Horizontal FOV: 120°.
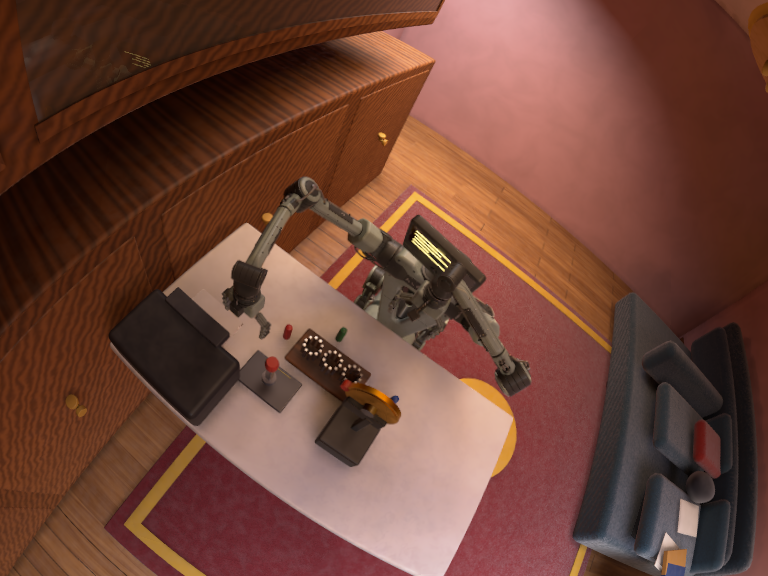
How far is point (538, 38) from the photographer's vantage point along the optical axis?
8.351ft

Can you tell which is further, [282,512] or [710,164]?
[710,164]

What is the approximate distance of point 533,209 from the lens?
3616 mm

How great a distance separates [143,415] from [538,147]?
3.864 metres

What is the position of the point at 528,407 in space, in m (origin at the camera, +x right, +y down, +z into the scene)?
(0.984, 0.814, 2.270)

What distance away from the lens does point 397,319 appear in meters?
1.426

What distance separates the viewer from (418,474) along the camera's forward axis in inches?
42.01

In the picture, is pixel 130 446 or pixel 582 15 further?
pixel 582 15

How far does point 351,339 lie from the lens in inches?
48.90

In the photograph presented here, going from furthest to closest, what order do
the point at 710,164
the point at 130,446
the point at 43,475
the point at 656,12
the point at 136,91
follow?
the point at 710,164 > the point at 656,12 > the point at 130,446 > the point at 43,475 > the point at 136,91

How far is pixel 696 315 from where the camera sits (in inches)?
129.51

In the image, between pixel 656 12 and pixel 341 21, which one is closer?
pixel 341 21

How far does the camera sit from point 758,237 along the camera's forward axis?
7.666 ft

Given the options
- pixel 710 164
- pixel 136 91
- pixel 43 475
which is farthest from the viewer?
pixel 710 164

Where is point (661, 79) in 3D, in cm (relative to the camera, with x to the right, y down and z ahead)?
(241.6, -181.5, 216.7)

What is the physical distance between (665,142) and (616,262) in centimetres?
150.3

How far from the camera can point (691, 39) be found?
5.798 ft

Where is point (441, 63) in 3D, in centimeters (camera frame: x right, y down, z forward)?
(57.7, -225.3, 316.7)

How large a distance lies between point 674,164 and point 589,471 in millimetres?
2837

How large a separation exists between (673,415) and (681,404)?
22.0cm

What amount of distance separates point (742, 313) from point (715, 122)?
2140 mm

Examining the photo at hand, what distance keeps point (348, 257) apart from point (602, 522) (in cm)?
243.9

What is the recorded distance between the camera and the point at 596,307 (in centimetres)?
316.8
